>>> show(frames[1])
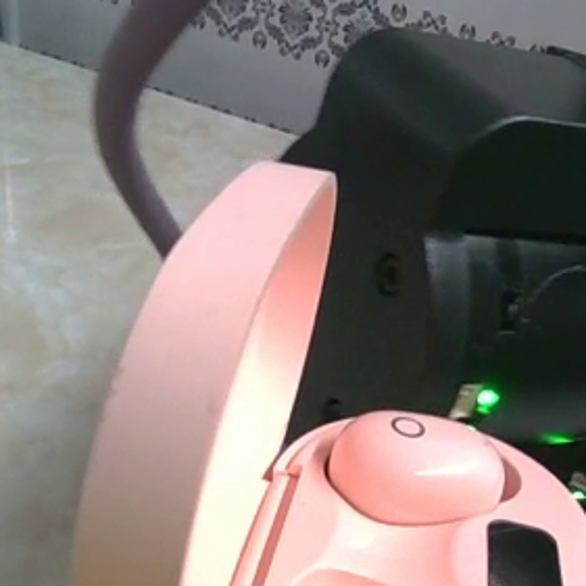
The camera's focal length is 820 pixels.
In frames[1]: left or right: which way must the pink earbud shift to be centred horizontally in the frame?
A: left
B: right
A
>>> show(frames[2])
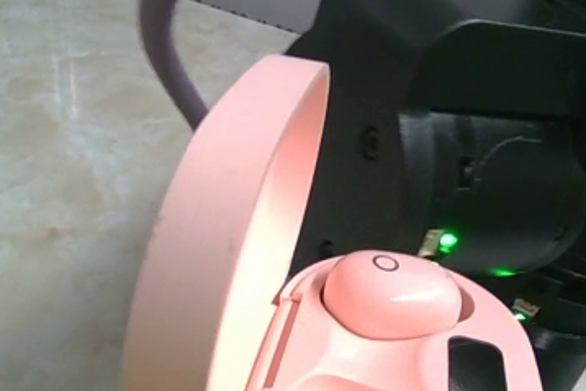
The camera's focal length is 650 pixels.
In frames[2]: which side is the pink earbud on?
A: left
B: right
B
